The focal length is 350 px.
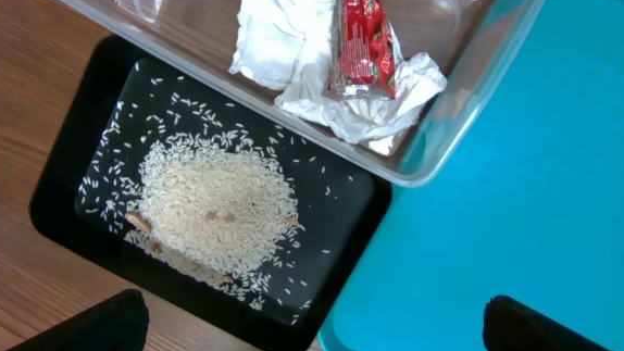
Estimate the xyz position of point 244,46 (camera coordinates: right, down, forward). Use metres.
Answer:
(-0.057, -0.108, 0.299)

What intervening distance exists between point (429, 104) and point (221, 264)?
238mm

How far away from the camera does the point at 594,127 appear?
11.99 inches

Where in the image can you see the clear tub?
(446,151)

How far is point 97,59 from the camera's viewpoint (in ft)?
0.96

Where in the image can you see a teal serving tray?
(534, 184)

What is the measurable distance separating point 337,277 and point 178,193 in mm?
166

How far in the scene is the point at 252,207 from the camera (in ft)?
1.07

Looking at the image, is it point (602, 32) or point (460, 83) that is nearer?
point (460, 83)

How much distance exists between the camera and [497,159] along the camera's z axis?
0.31m

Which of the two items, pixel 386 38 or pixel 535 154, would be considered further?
pixel 535 154

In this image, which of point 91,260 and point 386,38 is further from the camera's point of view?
point 91,260

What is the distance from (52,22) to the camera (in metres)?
0.33

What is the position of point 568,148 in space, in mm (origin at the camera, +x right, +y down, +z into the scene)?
(227, -24, 307)

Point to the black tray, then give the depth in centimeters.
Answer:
(66, 195), 33.0 centimeters

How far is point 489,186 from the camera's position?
31.5 cm

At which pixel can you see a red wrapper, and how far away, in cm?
(361, 37), 26.9 cm

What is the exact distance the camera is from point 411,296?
0.33m

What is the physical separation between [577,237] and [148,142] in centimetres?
40.2

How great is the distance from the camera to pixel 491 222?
1.041 feet

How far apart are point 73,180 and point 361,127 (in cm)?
26.8
